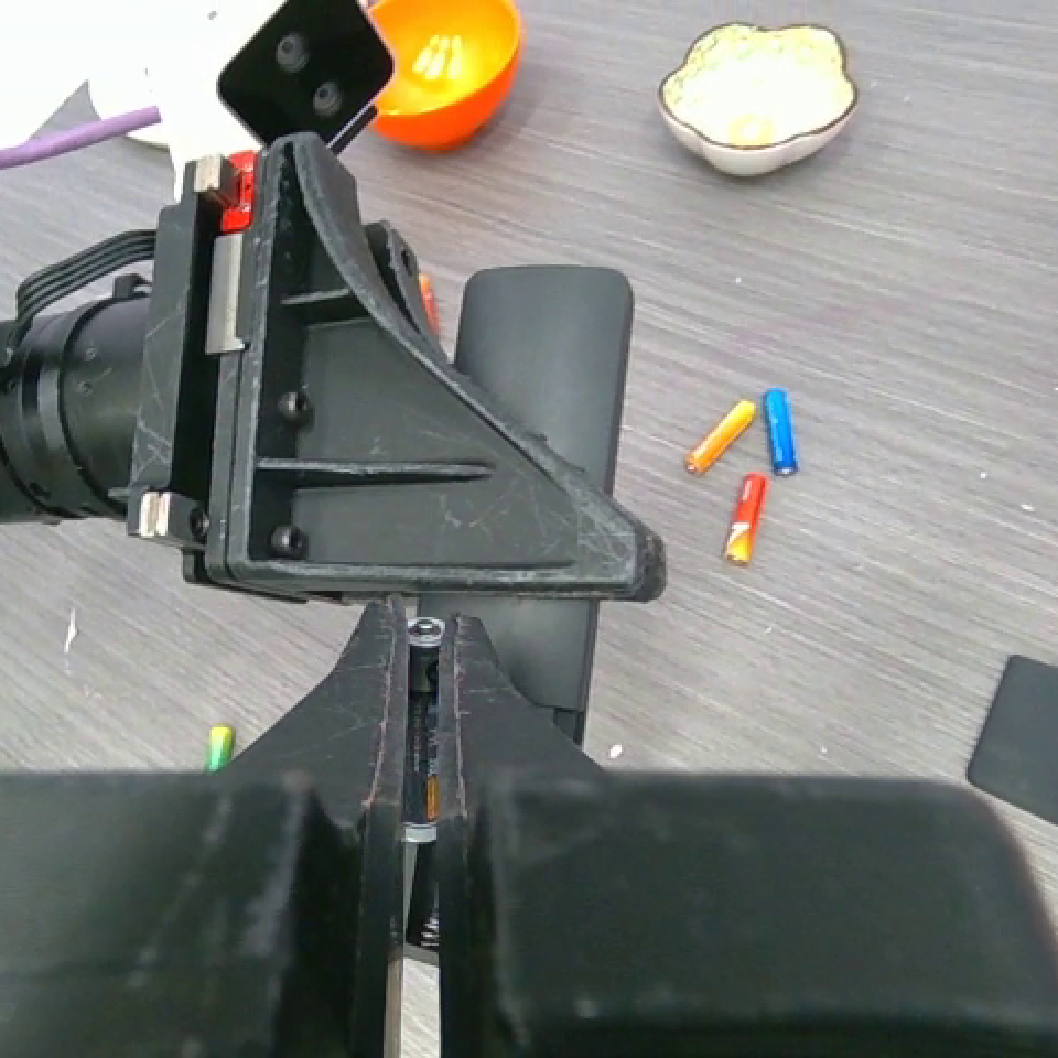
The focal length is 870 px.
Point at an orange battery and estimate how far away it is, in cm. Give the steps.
Position in the image: (719, 439)
Edge pixels: (689, 471), (753, 404)
Size in the image = √((753 - 689)² + (471 - 404)²) = 93 px
Actual size ≈ 4.5 cm
Distance from the camera = focal length × actual size / size in the image = 870 × 4.5 / 93 = 42.1 cm
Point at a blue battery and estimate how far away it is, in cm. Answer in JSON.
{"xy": [774, 406], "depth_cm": 40.2}
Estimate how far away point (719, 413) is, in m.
0.416
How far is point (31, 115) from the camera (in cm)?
64.7
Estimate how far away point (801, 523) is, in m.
0.384
